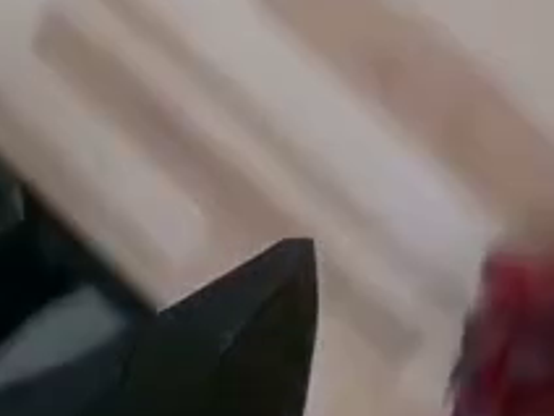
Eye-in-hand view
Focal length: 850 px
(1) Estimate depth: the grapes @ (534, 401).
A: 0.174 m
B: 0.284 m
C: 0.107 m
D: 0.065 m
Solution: B
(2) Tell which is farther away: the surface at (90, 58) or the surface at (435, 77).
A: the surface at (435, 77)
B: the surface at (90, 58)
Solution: B
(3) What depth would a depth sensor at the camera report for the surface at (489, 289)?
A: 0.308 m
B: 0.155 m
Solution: A
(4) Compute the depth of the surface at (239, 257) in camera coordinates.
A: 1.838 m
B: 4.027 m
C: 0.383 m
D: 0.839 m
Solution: C
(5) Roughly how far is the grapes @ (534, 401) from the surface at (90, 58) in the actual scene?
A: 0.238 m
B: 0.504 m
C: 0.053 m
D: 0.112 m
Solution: A
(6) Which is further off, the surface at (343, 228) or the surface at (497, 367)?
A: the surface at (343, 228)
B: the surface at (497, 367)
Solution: A
